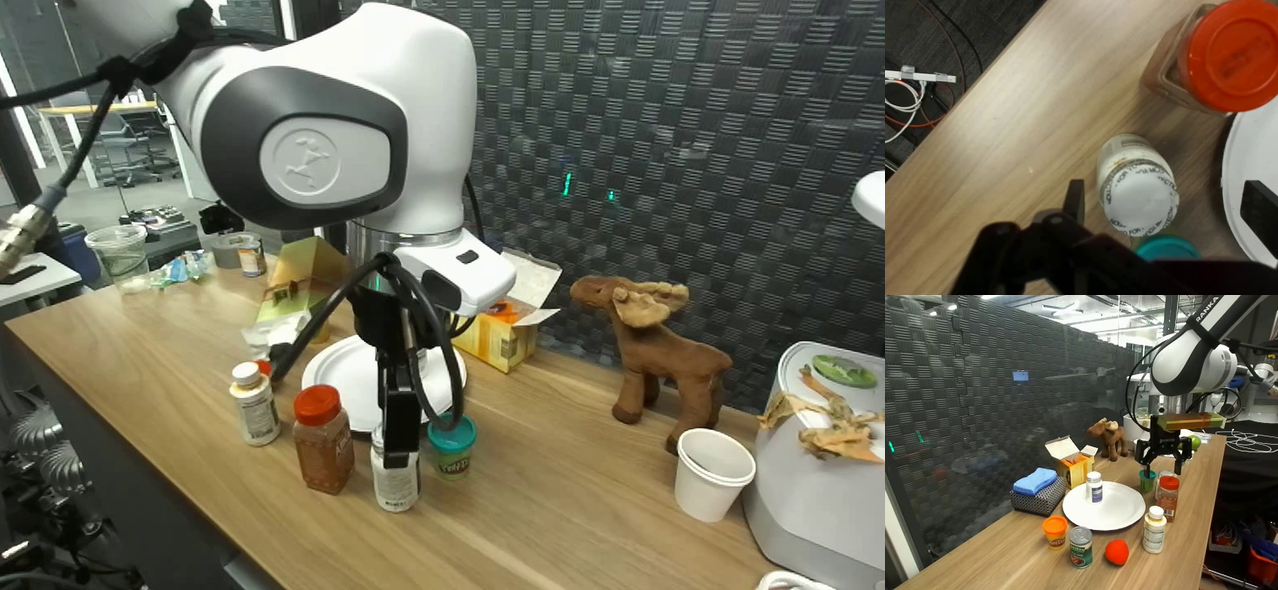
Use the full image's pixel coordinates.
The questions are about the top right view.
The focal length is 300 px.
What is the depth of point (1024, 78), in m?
0.22
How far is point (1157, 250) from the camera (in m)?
0.19
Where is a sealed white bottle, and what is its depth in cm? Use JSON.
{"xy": [1140, 199], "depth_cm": 15.3}
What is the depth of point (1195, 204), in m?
0.24
